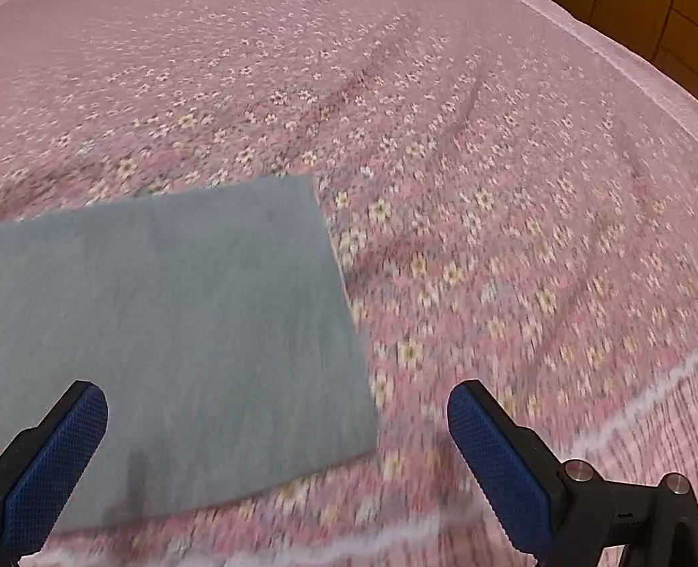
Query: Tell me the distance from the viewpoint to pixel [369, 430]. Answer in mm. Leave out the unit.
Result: 140
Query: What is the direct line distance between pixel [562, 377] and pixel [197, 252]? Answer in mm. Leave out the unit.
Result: 170
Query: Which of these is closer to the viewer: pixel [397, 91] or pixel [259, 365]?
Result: pixel [259, 365]
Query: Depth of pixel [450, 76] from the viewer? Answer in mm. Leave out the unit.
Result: 286
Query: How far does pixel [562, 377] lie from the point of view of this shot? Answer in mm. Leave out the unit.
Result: 159
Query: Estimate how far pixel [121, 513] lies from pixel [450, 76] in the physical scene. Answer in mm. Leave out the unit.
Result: 336
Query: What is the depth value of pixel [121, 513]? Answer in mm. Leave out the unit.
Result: 112
